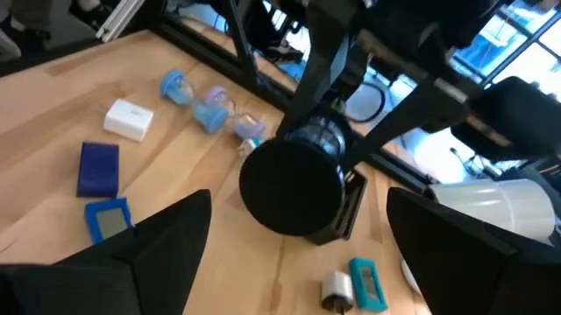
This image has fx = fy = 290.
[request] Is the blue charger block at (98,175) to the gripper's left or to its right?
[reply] Left.
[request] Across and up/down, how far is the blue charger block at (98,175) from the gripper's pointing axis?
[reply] 18.8 cm to the left, 6.1 cm down.
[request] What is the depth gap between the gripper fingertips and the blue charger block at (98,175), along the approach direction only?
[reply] 15.5 cm.
